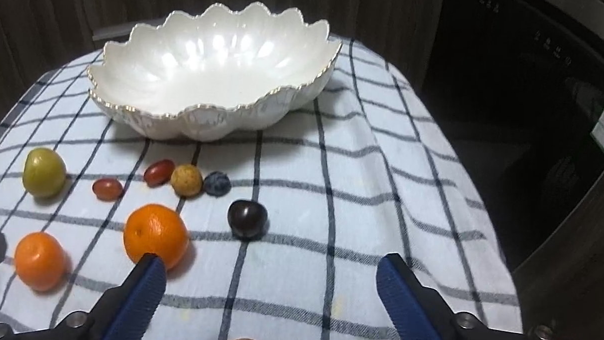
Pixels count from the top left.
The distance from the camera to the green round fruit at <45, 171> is 22.5cm.
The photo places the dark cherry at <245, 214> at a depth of 21.1cm.
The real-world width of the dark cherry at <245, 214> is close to 2.8cm.
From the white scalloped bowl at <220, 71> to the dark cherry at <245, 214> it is 24.1cm.
